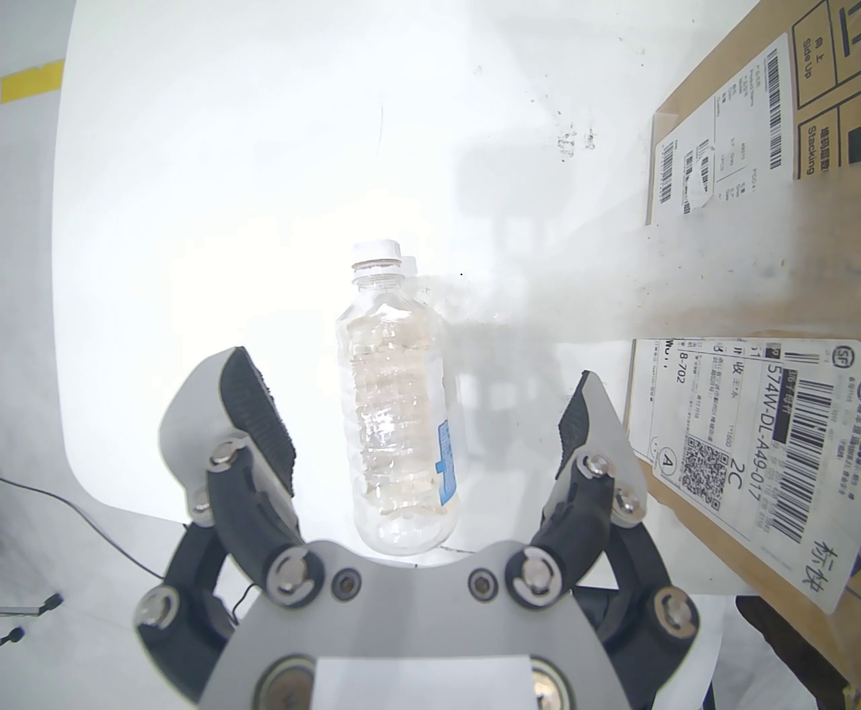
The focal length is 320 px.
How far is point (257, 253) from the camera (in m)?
0.232
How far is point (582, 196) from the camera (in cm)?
20.4
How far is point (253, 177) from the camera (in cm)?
22.4
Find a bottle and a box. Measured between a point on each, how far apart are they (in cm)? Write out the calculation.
Bottle: at (390, 339), depth ≈ 17.2 cm
Box: at (734, 126), depth ≈ 12.0 cm
Gap across the image ≈ 17.1 cm
Depth gap = 17.2 - 12.0 = 5.2 cm
Distance = sqrt(gap across the image^2 + depth gap^2) = sqrt(17.1^2 + 5.2^2) = 17.9 cm
